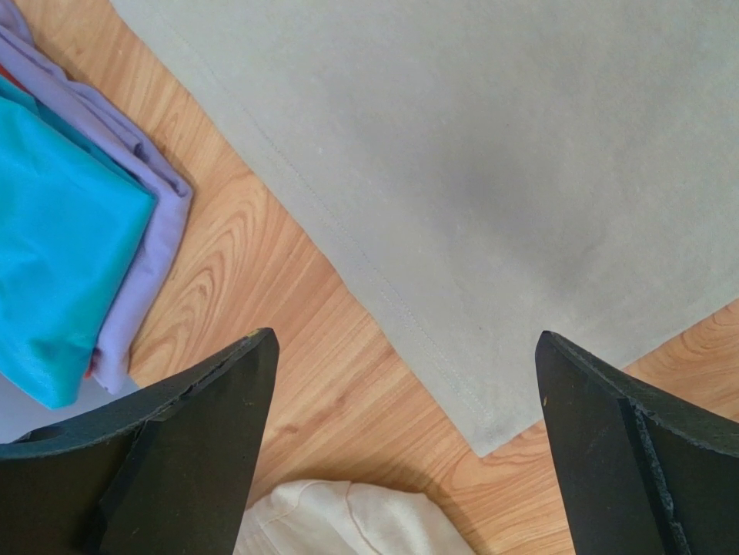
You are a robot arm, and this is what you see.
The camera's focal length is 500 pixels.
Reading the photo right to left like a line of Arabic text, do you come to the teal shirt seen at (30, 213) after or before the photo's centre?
after
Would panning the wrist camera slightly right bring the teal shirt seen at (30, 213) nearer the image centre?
no
